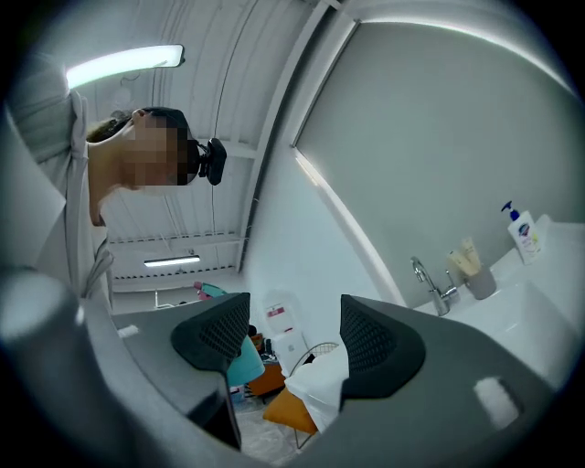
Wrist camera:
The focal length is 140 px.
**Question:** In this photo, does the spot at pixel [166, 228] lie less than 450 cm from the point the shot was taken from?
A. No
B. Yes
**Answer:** B. Yes

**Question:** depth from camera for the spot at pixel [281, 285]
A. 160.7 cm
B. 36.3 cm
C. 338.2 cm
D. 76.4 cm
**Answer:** A. 160.7 cm

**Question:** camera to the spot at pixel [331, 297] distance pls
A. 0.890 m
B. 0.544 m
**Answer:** A. 0.890 m

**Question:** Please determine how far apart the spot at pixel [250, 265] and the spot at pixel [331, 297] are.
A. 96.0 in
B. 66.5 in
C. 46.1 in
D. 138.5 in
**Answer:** A. 96.0 in

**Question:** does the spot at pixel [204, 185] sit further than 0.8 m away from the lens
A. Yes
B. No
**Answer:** A. Yes

